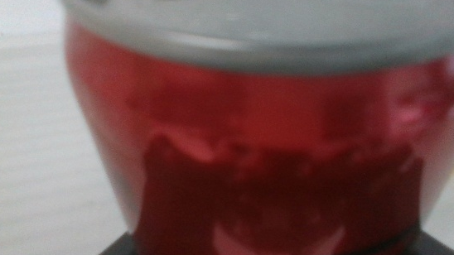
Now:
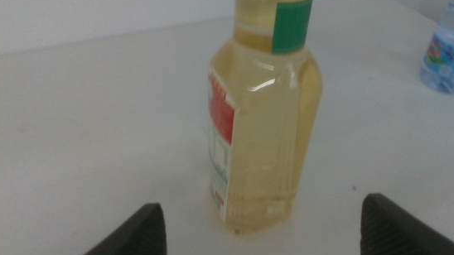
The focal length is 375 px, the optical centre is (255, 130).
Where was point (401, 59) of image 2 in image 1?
out of view
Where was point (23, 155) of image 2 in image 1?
hidden
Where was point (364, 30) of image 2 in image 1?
out of view
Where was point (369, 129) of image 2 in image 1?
out of view
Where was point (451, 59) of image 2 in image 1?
out of view
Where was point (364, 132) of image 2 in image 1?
out of view
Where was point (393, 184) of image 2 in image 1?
out of view
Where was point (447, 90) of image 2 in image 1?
out of view
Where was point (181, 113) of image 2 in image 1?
hidden
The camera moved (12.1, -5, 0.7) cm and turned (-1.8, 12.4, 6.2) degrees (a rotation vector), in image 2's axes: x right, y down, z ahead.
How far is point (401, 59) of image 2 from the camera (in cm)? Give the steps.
Match in image 1: out of view, so can't triangulate
Depth by eye ~ 56.7 cm
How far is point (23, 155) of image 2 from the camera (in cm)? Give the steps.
Match in image 1: hidden, so can't triangulate
Depth by eye ~ 34.6 cm
